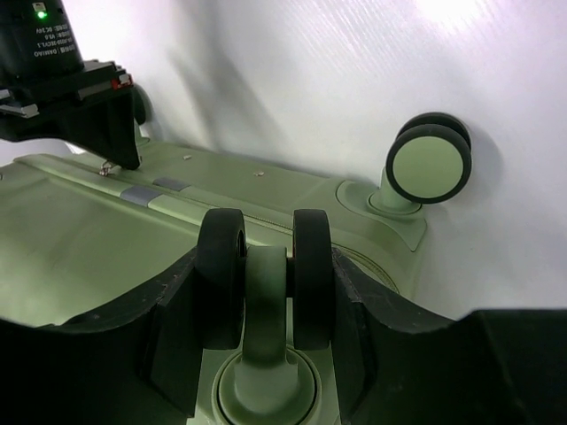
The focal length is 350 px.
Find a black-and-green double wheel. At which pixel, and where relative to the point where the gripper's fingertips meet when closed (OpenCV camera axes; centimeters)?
[310, 266], offset (1.4, -0.2, -3.9)

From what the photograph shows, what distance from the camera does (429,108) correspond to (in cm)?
25.2

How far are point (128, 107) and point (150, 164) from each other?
0.059m

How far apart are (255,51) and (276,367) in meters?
0.271

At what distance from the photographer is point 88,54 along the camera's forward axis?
0.424 meters

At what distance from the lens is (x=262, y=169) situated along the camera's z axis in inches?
12.90

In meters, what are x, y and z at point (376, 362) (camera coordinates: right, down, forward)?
(0.019, 0.032, 0.073)

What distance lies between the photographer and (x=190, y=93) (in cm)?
36.6

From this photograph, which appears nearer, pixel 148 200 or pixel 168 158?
pixel 148 200

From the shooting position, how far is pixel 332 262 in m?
0.123

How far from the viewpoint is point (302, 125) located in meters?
0.313

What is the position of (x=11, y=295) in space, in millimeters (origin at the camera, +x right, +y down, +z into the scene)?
(-149, 45, 186)

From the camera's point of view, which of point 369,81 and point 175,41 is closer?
point 369,81

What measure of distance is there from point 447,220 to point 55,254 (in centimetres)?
28.4

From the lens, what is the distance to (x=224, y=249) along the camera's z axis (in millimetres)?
109

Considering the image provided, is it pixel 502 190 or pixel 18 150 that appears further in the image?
pixel 18 150

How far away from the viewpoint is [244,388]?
119 mm

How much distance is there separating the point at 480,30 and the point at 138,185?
0.882ft
